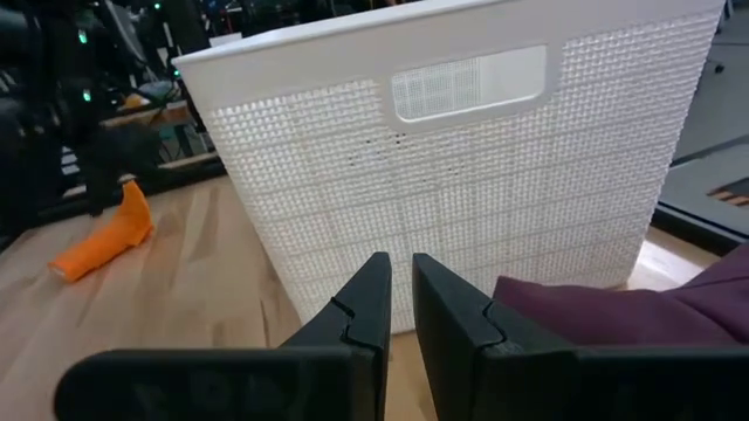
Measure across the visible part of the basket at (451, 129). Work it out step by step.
Real size ≈ 26.0 cm
Edge pixels: (242, 199), (686, 111)
Apparent size = sqrt((686 - 242)^2 + (199 - 111)^2) = 453 px
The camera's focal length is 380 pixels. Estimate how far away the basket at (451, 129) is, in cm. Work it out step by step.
Depth = focal length * real size / apparent size = 380 * 26.0 / 453 = 21.8 cm
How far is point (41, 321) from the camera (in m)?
0.39
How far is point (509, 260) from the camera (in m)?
0.26
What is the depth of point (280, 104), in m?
0.19
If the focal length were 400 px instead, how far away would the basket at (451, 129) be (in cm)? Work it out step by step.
Depth = focal length * real size / apparent size = 400 * 26.0 / 453 = 23.0 cm
